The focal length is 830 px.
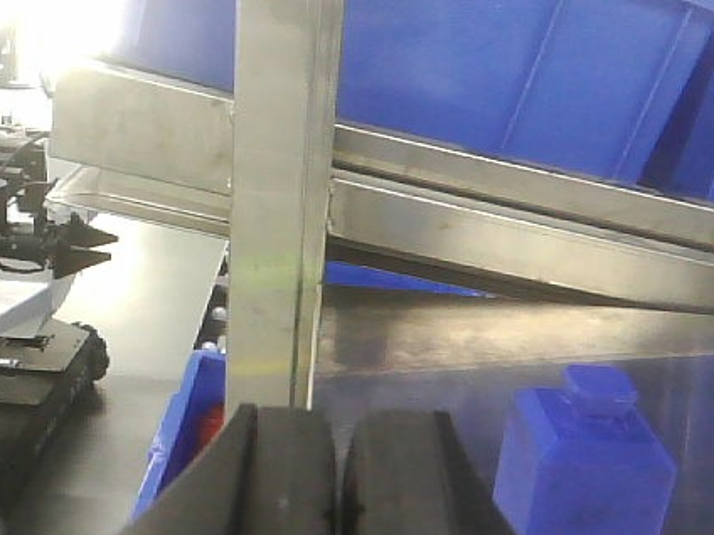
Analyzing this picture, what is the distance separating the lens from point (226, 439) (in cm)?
10.4

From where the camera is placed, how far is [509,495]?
0.303 metres

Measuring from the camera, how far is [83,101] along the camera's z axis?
55.3cm

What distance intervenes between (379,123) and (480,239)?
0.443ft

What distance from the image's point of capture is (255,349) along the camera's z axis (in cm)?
56.0

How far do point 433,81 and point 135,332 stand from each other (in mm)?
1544

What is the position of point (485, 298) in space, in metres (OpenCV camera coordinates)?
(0.088, 0.021, 0.574)

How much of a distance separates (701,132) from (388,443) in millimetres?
670

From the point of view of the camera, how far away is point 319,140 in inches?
20.59

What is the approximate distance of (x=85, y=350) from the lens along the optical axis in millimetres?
1651

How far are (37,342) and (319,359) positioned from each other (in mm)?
1308

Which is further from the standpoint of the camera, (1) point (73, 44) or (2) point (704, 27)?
(2) point (704, 27)

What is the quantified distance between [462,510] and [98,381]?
1791 millimetres

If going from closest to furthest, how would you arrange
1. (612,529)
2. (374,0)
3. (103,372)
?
(612,529)
(374,0)
(103,372)

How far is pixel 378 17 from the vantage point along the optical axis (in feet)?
1.988

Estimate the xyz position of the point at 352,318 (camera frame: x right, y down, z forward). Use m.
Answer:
(-0.003, 0.032, 0.511)

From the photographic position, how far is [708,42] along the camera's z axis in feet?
2.226

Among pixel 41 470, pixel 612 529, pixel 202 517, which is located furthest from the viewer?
pixel 41 470

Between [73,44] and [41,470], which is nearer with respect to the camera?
[73,44]

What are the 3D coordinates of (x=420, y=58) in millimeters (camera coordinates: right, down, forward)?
(47, -156, 622)

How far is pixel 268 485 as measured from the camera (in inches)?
3.74

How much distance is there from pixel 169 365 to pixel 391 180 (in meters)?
1.414
